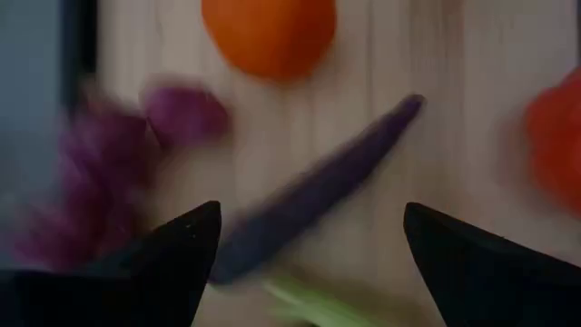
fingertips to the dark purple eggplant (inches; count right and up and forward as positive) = (-0.9, -1.3, 1.9)
